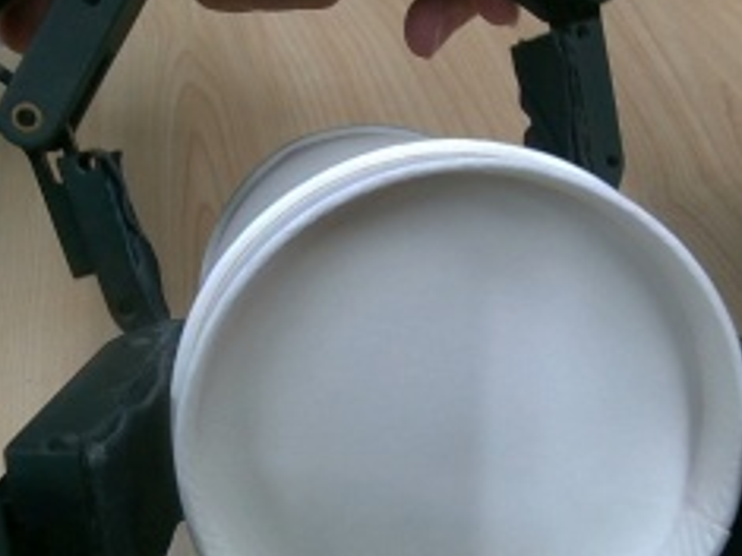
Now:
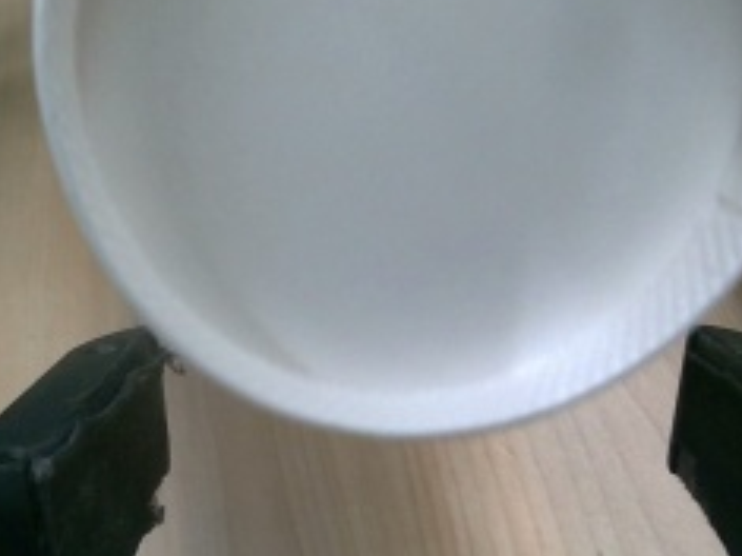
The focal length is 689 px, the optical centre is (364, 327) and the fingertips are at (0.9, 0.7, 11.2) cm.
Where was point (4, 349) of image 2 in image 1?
[1, 393]
